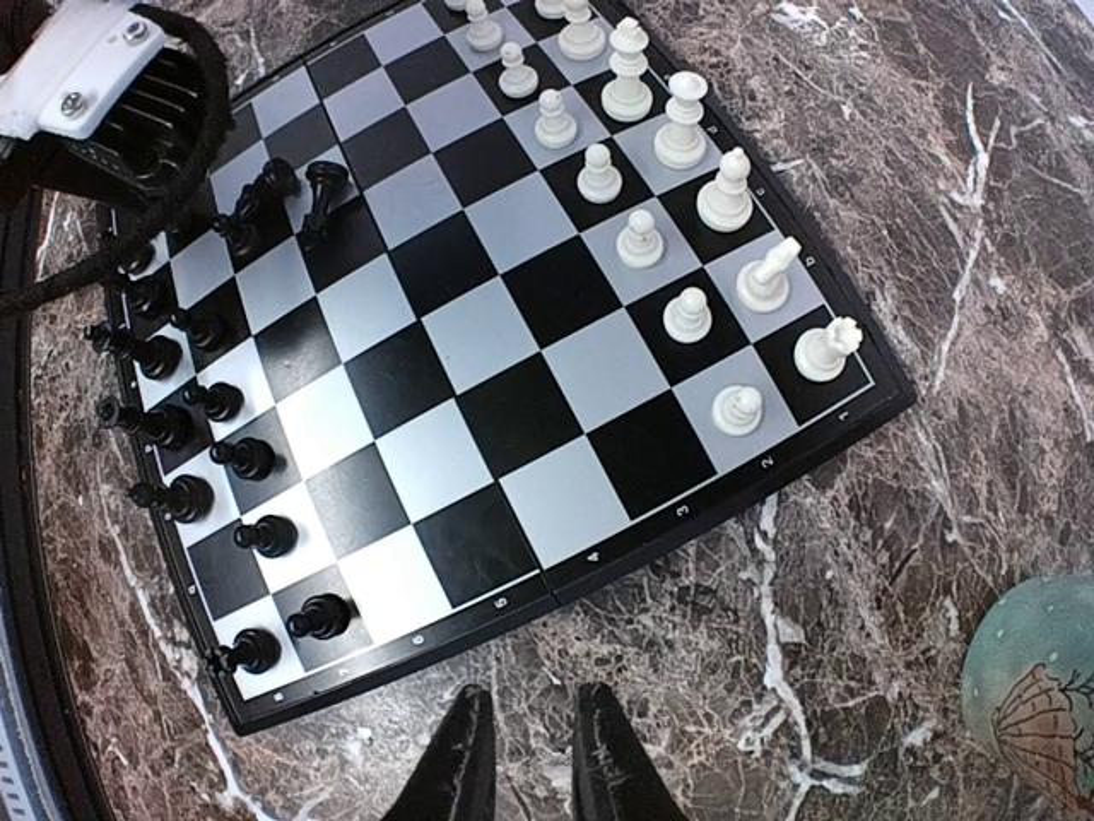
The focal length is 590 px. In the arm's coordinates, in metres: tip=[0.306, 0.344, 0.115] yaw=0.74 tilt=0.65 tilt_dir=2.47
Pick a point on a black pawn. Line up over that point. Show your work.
Black pawn: pixel (325, 616)
Spot straight below the gripper: (571, 620)
Error right in the image ~ -0.081 m
Error up in the image ~ 0.002 m
Image right, in the arm's axes = (cos(yaw), sin(yaw)) = (cos(0.74), sin(0.74)) = (0.738, 0.674)
Image up, in the arm's axes = (-sin(yaw), cos(yaw)) = (-0.674, 0.738)
Move = error right * image right + error up * image up = -0.081 * (0.738, 0.674) + 0.002 * (-0.674, 0.738) = (-0.061, -0.053) m
New position = tip + move = (0.306, 0.344) + (-0.061, -0.053) = (0.245, 0.291) m
Length of the move = sqrt((-0.061)**2 + (-0.053)**2) = 0.081 m
Lined up already (within 0.02 m)? 0.081 >= 0.02, so no
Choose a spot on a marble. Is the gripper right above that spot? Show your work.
Marble: pixel (780, 659)
Spot straight below the gripper: (571, 620)
Error right in the image ~ 0.074 m
Error up in the image ~ -0.018 m
Image right, in the arm's axes = (cos(yaw), sin(yaw)) = (cos(0.74), sin(0.74)) = (0.738, 0.674)
Image up, in the arm's axes = (-sin(yaw), cos(yaw)) = (-0.674, 0.738)
Move = error right * image right + error up * image up = 0.074 * (0.738, 0.674) + (-0.018) * (-0.674, 0.738) = (0.067, 0.037) m
New position = tip + move = (0.306, 0.344) + (0.067, 0.037) = (0.373, 0.381) m
Length of the move = sqrt(0.067**2 + 0.037**2) = 0.077 m
Lined up (within 0.02 m)? 0.077 >= 0.02, so no
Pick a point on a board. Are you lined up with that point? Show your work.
Board: pixel (476, 402)
Spot straight below the gripper: (571, 620)
Error right in the image ~ -0.029 m
Error up in the image ~ 0.074 m
Image right, in the arm's axes = (cos(yaw), sin(yaw)) = (cos(0.74), sin(0.74)) = (0.738, 0.674)
Image up, in the arm's axes = (-sin(yaw), cos(yaw)) = (-0.674, 0.738)
Move = error right * image right + error up * image up = -0.029 * (0.738, 0.674) + 0.074 * (-0.674, 0.738) = (-0.071, 0.035) m
New position = tip + move = (0.306, 0.344) + (-0.071, 0.035) = (0.235, 0.379) m
Length of the move = sqrt((-0.071)**2 + 0.035**2) = 0.079 m
Lined up (within 0.02 m)? 0.079 >= 0.02, so no
